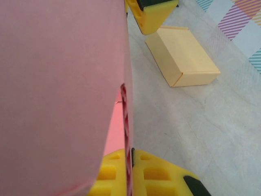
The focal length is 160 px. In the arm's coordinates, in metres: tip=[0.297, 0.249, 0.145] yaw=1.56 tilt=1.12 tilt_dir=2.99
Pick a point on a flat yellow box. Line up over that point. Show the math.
Flat yellow box: at (181, 55)
Spot straight below the gripper: (100, 190)
Error right in the image ≈ 0.137 m
Error up in the image ≈ 0.244 m
Image right, in the arm's axes = (cos(yaw), sin(yaw)) = (cos(1.56), sin(1.56)) = (0.011, 1.000)
Image up, in the arm's axes = (-sin(yaw), cos(yaw)) = (-1.000, 0.011)
Move = error right × image right + error up × image up = 0.137 × (0.011, 1.000) + 0.244 × (-1.000, 0.011) = (-0.242, 0.140) m
Target = tip + move = (0.297, 0.249) + (-0.242, 0.140) = (0.055, 0.389) m
Distance to move = √((-0.242)² + 0.140²) = 0.280 m
Already lined up (within 0.02 m)? 0.280 ≥ 0.02, so no
